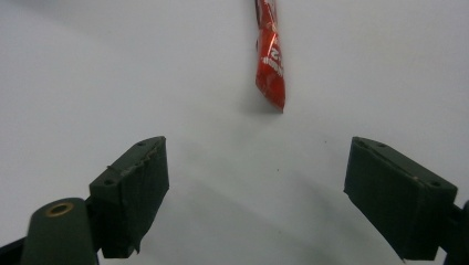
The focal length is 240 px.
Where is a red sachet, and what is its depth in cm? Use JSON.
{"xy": [270, 52], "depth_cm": 13.3}
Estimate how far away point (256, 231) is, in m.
0.110
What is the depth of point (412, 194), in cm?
6.5
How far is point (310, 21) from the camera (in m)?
0.184
